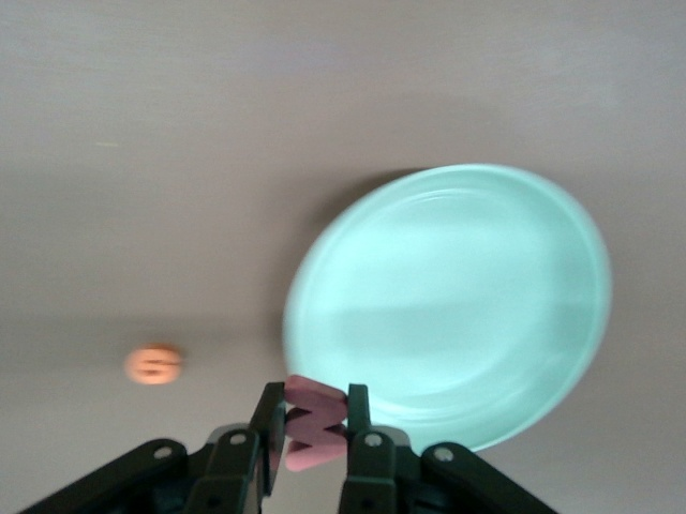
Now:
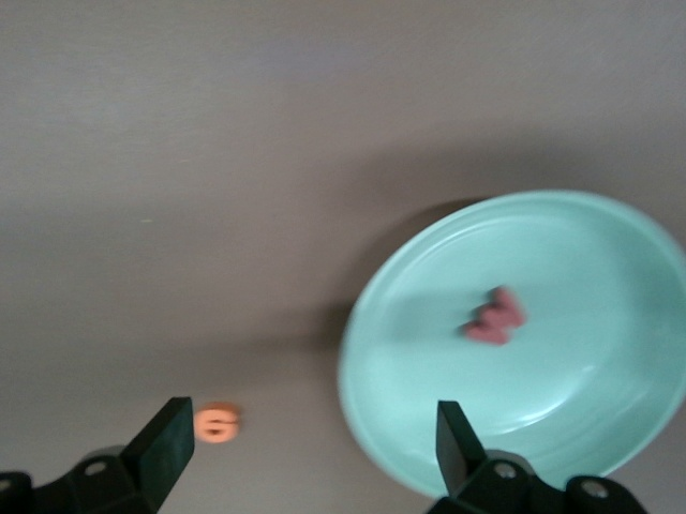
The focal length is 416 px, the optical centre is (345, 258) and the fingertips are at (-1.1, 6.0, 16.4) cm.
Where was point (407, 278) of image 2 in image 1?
[352, 244]
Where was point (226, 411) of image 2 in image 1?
[169, 352]
